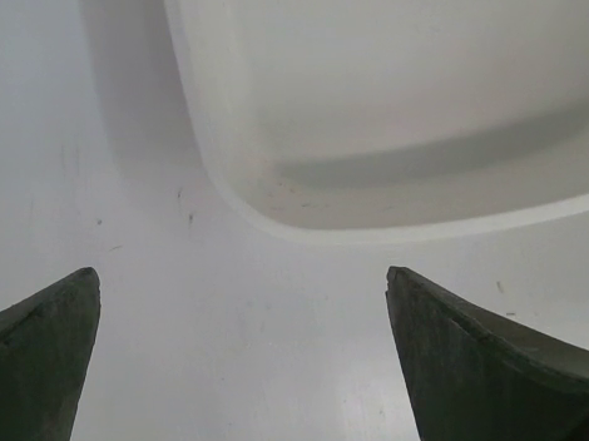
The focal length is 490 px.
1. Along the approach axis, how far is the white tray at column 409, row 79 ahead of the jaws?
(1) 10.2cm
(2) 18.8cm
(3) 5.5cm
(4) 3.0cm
(2) 18.8cm
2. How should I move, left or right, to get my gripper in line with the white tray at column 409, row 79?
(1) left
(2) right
(2) right
